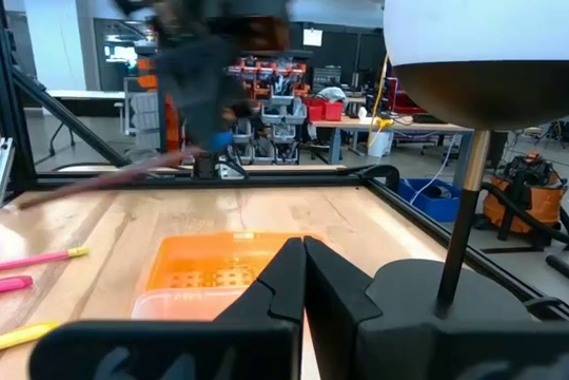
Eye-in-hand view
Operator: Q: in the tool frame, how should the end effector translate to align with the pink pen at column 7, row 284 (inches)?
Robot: left 12.0; down 6.9
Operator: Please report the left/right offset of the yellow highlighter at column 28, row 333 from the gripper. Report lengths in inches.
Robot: left 9.2
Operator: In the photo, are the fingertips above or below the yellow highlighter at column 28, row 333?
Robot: above
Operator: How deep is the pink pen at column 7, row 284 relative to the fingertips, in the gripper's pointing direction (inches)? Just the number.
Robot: 8.7
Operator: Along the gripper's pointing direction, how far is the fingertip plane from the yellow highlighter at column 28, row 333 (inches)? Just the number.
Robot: 5.9
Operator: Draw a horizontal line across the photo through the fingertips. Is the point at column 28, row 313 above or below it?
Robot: below
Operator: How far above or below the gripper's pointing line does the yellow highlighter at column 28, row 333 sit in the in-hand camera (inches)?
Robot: down 6.9
